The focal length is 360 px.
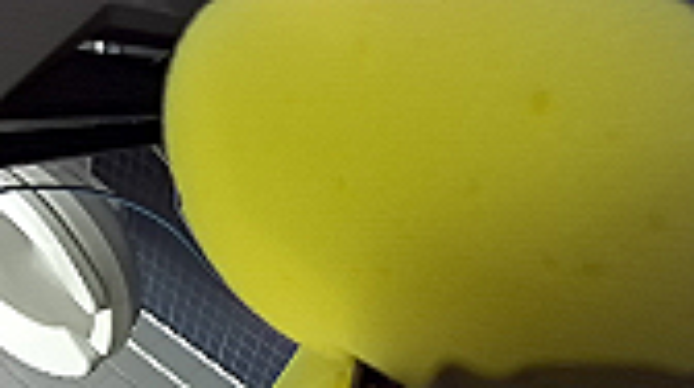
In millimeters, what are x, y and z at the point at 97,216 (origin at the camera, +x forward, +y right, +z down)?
(491, -328, 27)

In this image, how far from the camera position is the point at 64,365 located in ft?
1.841

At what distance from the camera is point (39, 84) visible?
0.457 feet

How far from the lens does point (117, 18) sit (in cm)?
16.7

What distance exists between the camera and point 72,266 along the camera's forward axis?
477 millimetres

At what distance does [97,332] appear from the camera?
0.529m

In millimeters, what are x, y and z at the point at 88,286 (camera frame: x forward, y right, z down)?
(487, -338, 122)

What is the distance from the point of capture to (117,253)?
1.657ft

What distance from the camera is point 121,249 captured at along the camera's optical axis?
511 millimetres

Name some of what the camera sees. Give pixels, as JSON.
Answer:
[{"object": "bright yellow sponge", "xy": [435, 179]}]

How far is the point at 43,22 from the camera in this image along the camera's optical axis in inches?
5.52
